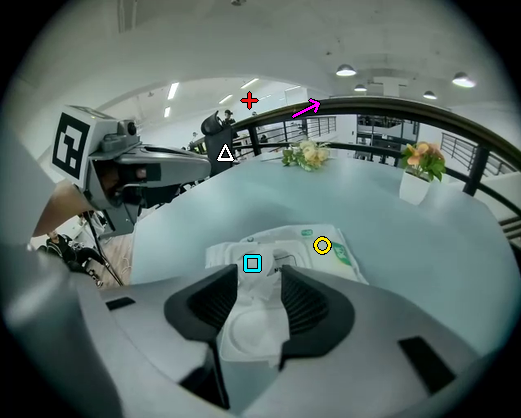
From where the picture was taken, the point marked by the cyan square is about 124 millimetres away.
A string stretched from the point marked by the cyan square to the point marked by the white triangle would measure 1036 millimetres.
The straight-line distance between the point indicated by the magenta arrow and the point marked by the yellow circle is 679 millimetres.
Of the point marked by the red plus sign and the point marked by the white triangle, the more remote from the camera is the point marked by the red plus sign.
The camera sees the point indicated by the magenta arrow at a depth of 460 millimetres.
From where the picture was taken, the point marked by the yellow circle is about 137 millimetres away.
